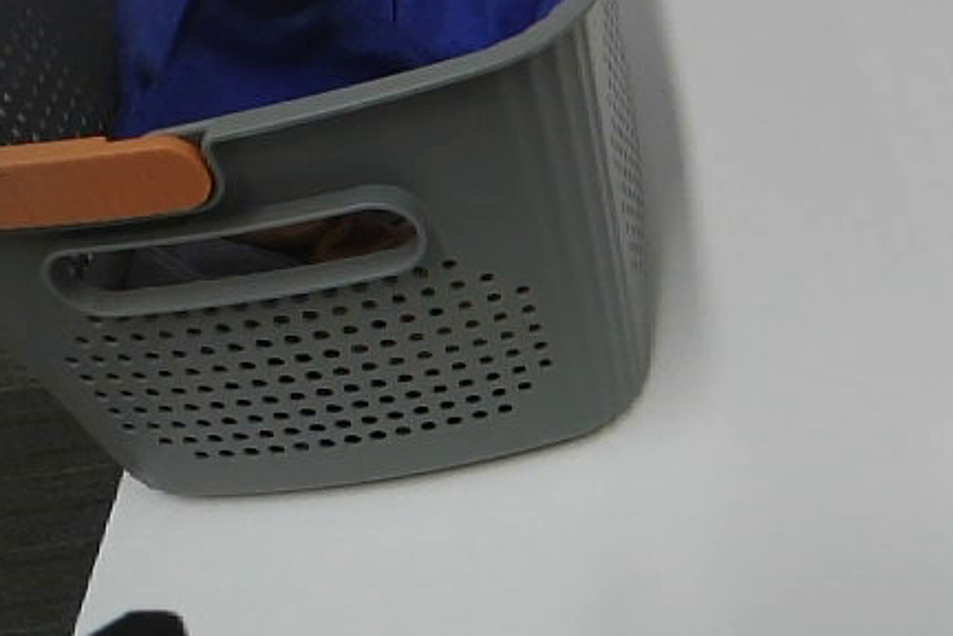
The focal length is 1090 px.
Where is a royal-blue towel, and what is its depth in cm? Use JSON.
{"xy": [340, 5], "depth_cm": 48.4}
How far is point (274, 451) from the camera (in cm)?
43.3
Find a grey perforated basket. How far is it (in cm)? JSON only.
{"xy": [365, 361], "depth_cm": 39.4}
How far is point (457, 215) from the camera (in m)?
0.349
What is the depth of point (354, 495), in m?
0.461
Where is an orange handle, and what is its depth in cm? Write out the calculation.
Position in the image: (65, 182)
Endpoints: (63, 141), (69, 225)
Size in the image = sqrt((69 - 63)^2 + (225 - 141)^2) = 84 px
Real size: about 2.5 cm
Depth = focal length * real size / size in the image = 1090 * 2.5 / 84 = 32.4 cm
